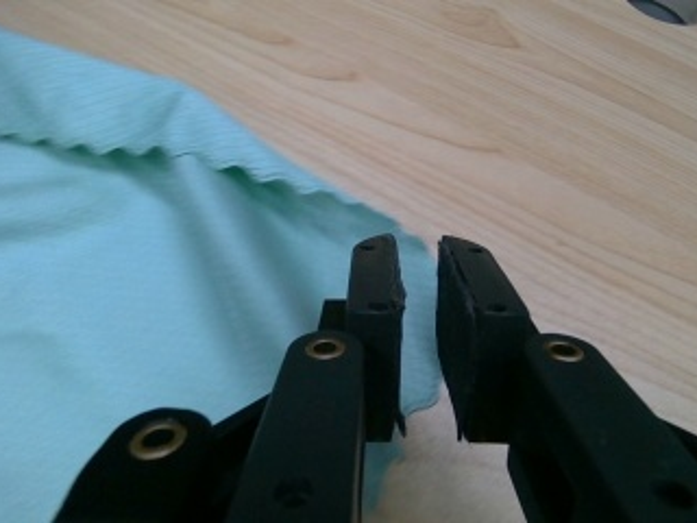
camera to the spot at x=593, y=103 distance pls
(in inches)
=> ~7.5 in
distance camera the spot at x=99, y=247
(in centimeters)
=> ~15.0 cm
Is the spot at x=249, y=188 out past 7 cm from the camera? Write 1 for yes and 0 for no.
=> 1
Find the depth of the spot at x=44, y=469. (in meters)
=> ~0.121 m
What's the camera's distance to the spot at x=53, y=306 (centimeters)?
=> ~14.1 cm
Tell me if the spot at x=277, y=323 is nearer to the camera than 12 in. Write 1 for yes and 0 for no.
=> 1
